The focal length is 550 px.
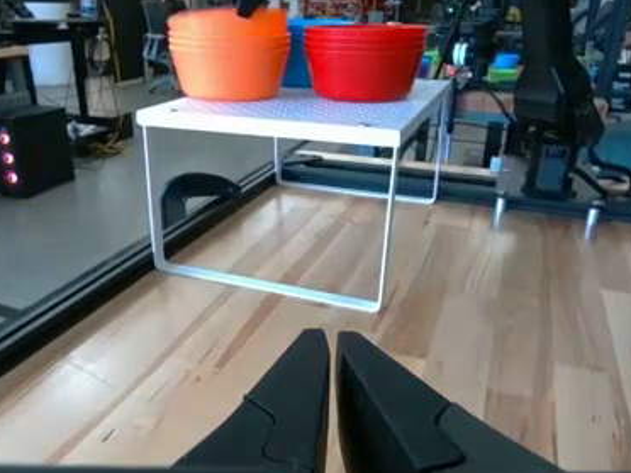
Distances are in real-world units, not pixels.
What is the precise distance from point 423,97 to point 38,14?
352.5 cm

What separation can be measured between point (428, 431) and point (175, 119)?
0.429 m

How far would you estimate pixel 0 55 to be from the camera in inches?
112.36

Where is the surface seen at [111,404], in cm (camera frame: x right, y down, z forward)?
(-13.0, 10.7, 33.9)

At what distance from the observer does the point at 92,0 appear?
11.542 ft

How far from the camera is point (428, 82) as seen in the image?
0.630 meters

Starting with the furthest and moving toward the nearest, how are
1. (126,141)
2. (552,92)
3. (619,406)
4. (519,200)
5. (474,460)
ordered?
(126,141) → (519,200) → (552,92) → (619,406) → (474,460)

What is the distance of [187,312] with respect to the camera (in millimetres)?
447

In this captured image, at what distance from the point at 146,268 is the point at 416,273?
25.4cm

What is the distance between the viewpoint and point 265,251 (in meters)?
0.562

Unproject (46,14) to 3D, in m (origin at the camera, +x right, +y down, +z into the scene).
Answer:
(-1.646, -1.357, 3.345)

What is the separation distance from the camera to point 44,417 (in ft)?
1.065

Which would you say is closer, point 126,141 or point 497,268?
point 497,268

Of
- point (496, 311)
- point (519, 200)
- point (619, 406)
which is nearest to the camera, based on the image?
point (619, 406)

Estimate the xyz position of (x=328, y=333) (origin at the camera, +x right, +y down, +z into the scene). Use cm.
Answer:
(0.9, 7.5, 42.4)

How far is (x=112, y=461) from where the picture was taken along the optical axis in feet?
0.970

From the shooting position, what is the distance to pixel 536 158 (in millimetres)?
673

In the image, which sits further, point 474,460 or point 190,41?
point 190,41

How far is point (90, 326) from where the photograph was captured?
422 mm

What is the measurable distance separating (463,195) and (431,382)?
386 mm

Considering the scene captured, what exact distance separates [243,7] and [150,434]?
35.3 centimetres

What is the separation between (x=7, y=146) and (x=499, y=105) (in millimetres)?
2600

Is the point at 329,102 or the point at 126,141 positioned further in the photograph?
the point at 126,141
